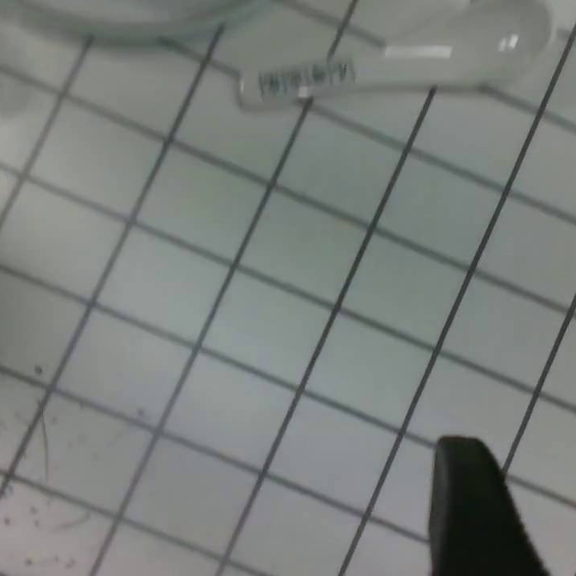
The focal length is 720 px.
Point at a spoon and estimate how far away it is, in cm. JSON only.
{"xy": [472, 50], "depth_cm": 31.2}
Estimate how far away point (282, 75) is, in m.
0.310
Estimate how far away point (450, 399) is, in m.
0.317
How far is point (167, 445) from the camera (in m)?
0.306
